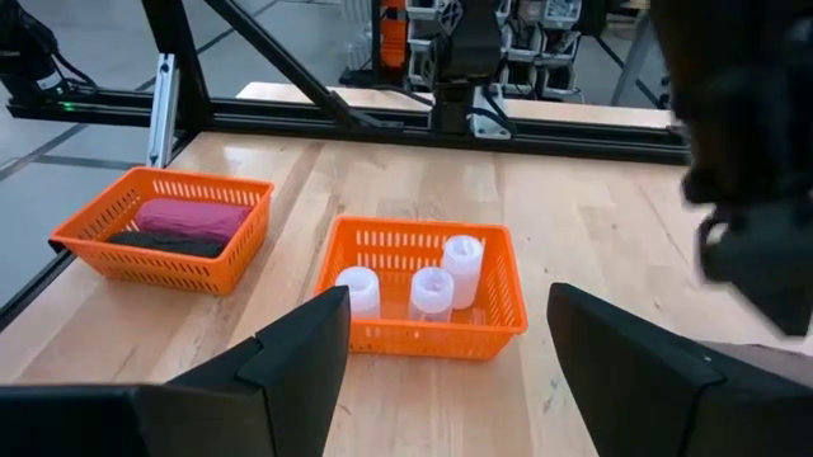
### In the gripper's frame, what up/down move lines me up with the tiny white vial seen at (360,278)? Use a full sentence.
In the gripper frame, the vertical correction needed to align with the tiny white vial seen at (360,278) is 0.080 metres down.

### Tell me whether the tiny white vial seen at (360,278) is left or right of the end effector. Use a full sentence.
The tiny white vial seen at (360,278) lies to the gripper's left.

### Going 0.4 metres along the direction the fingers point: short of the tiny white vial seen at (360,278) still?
no

